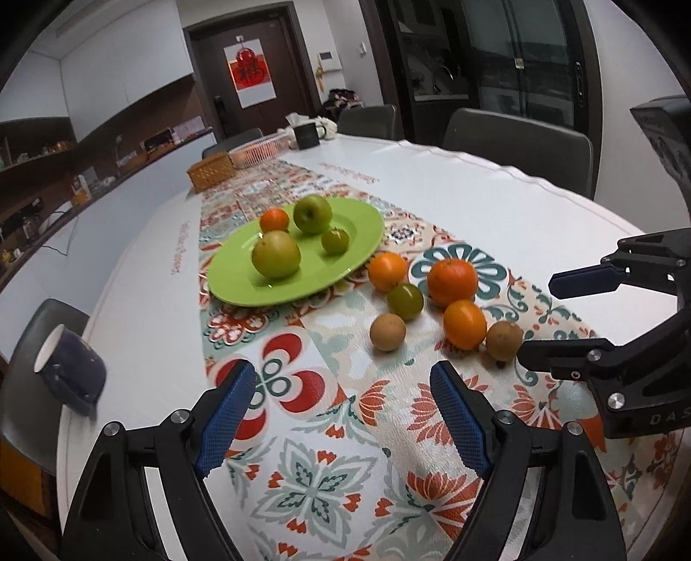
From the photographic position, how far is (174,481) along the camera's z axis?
0.044 metres

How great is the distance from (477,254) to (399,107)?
6.534 ft

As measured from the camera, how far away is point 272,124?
2.044 meters

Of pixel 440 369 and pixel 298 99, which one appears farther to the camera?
pixel 298 99

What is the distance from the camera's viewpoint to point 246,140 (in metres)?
1.205

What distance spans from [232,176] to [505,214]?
34.23 inches

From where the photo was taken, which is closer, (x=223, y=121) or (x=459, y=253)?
(x=459, y=253)

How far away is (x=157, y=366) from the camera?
0.739 ft

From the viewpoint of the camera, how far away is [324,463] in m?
0.138

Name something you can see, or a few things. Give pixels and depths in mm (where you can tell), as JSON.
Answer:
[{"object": "dark blue mug", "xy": [71, 371]}, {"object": "green plate", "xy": [366, 229], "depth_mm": 295}]

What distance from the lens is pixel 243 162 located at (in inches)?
34.70

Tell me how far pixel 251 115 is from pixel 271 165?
172.3 centimetres

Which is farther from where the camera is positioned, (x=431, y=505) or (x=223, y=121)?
(x=223, y=121)

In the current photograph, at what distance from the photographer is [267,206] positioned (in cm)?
47.7

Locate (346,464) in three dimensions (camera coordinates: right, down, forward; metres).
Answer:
(0.002, 0.103, 0.135)

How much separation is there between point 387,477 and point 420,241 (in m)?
0.239

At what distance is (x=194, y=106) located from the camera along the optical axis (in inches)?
58.39

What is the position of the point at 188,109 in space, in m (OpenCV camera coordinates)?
(-1.235, -1.471, 1.473)
